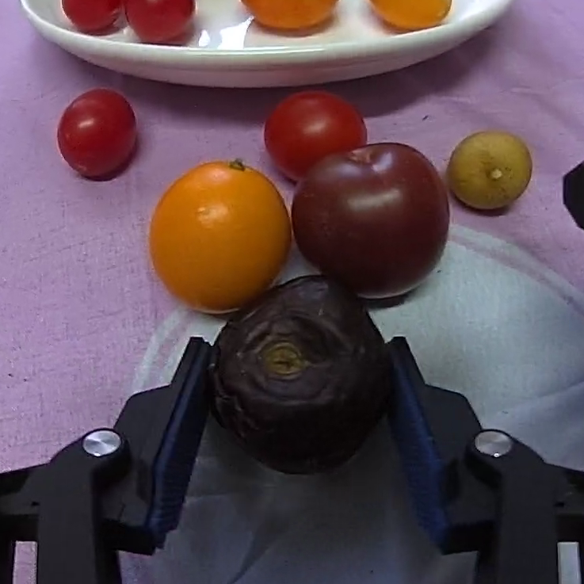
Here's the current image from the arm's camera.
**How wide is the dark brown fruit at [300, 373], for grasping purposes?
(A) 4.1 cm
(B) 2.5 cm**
A

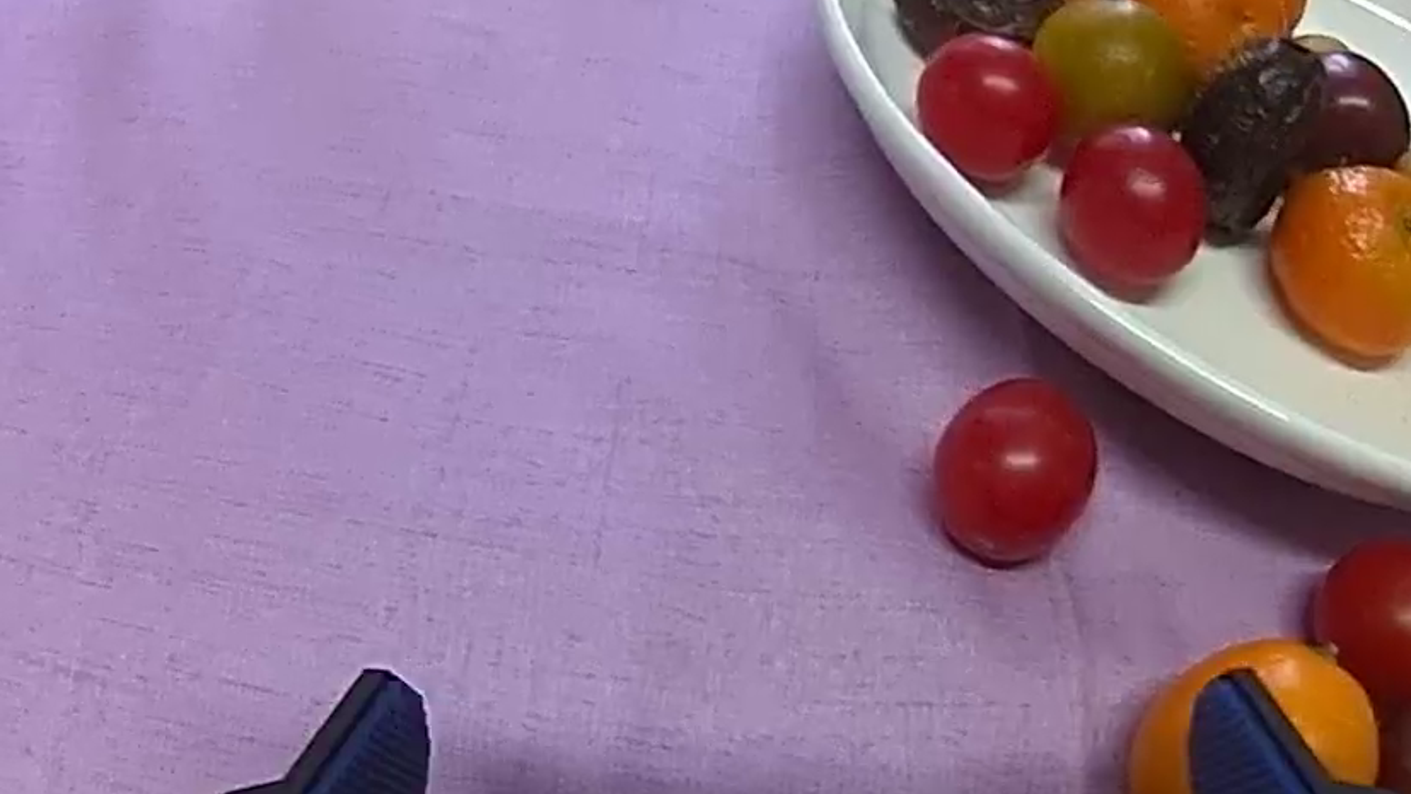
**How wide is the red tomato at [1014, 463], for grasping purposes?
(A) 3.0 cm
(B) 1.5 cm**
A

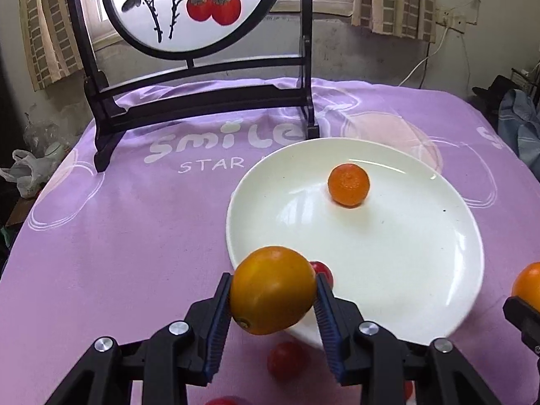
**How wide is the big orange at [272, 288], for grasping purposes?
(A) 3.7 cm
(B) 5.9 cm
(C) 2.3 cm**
A

